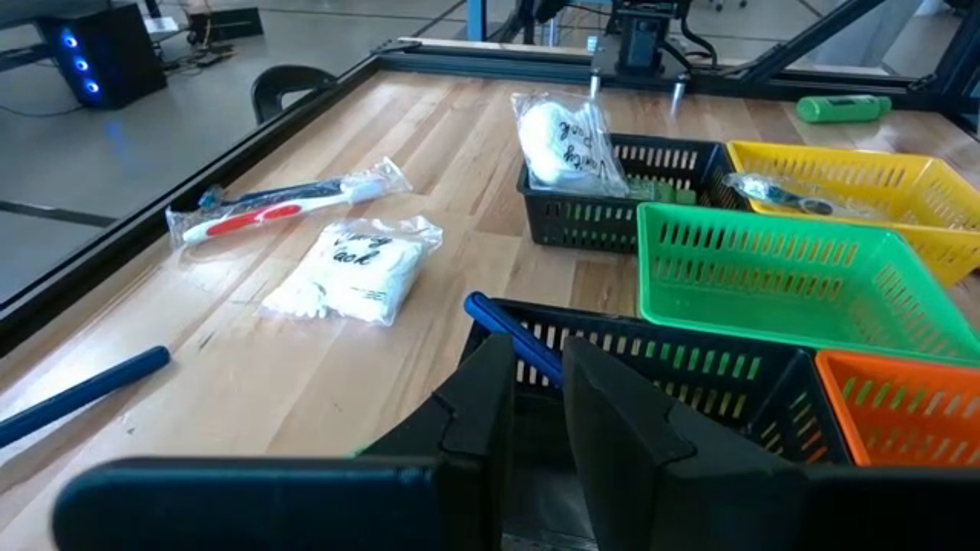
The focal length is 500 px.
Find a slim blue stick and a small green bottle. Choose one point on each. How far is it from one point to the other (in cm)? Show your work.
Slim blue stick: pixel (124, 374), depth ≈ 26.9 cm
Small green bottle: pixel (818, 107), depth ≈ 54.8 cm
Gap in the image plane ≈ 61.4 cm
Depth gap = 54.8 − 26.9 = 27.9 cm
Total distance = √(gap in the image plane² + depth gap²) = √(61.4² + 27.9²) = 67.4 cm
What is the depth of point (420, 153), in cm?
49.7
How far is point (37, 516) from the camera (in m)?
0.218
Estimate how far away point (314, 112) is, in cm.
56.7
